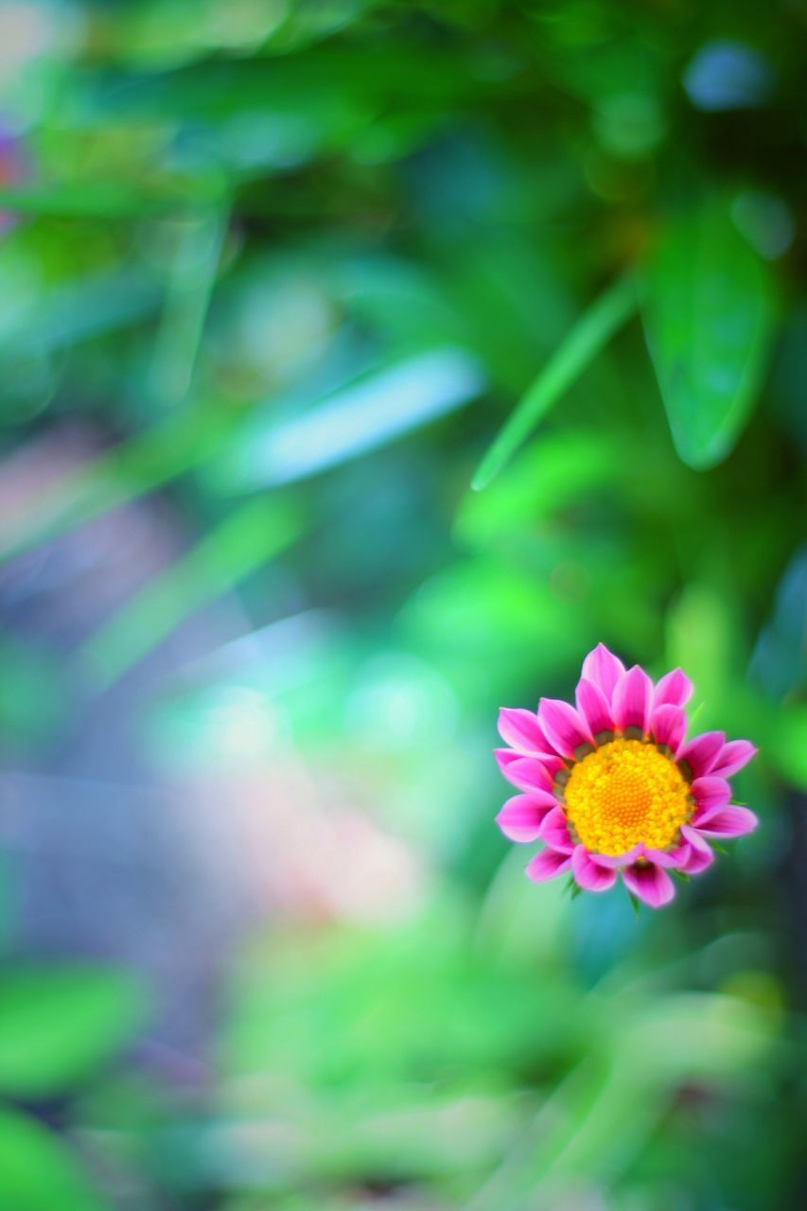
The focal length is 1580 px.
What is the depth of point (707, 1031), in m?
0.446
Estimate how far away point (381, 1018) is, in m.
0.478
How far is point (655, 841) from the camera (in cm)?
21.0
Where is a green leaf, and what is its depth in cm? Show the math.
Position in the image: (707, 329)
Opposite edges: (707, 203), (709, 465)
Size in the image = √((709 - 707)² + (465 - 203)²) = 262 px
Real size ≈ 5.5 cm
Distance from the camera = focal length × real size / size in the image = 1580 × 5.5 / 262 = 33.2 cm
